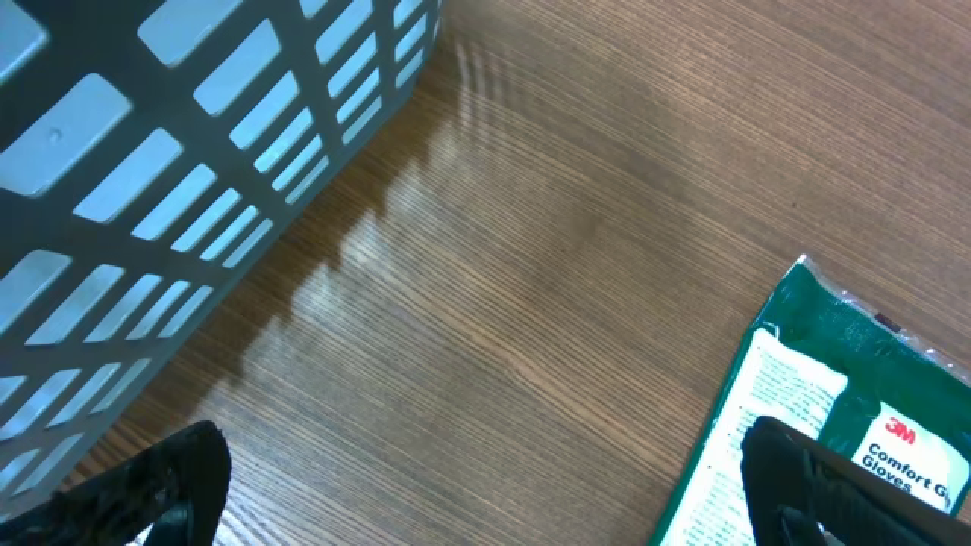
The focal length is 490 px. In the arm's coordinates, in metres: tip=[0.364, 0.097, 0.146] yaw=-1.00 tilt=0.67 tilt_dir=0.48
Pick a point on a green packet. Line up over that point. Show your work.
Green packet: pixel (835, 372)
Going straight down, the gripper lands at: (462, 405)
Gap right in the picture ≈ 0.196 m
Gap up in the picture ≈ 0.018 m
Picture right, in the arm's axes = (cos(yaw), sin(yaw)) = (cos(-1.00), sin(-1.00)) = (0.540, -0.841)
Picture up, in the arm's axes = (-sin(yaw), cos(yaw)) = (0.841, 0.540)
Move = gap right × picture right + gap up × picture up = 0.196 × (0.540, -0.841) + 0.018 × (0.841, 0.540) = (0.121, -0.155) m
Goal = tip + move = (0.364, 0.097) + (0.121, -0.155) = (0.485, -0.058) m
Length of the move = √(0.121² + (-0.155)²) = 0.197 m
Lined up already (within 0.02 m)? 0.197 ≥ 0.02, so no
